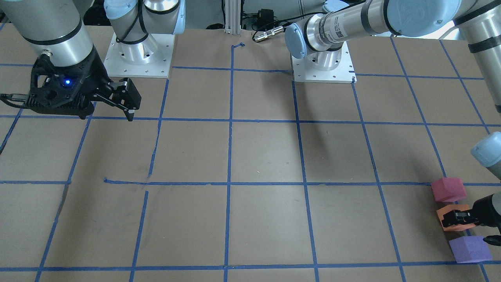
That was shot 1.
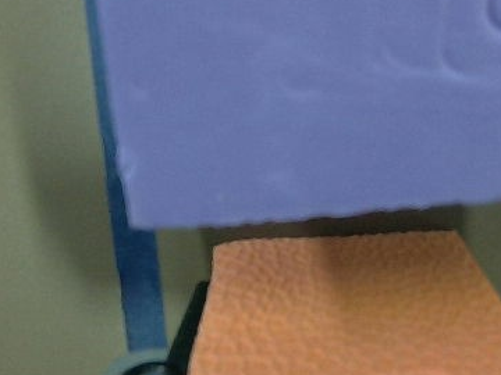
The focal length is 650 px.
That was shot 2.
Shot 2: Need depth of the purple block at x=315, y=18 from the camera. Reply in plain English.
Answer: Roughly 0.083 m from the viewpoint.
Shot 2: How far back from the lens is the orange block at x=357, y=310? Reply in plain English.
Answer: Estimated at 0.125 m.
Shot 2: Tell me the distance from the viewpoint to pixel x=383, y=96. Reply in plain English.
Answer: Depth: 0.085 m.
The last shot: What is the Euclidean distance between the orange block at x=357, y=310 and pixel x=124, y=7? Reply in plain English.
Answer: It's about 0.073 m.
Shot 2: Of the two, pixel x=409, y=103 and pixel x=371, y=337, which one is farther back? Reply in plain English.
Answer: Pixel x=371, y=337, by depth.
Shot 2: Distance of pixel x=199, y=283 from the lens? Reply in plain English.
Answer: I'd estimate 0.156 m.
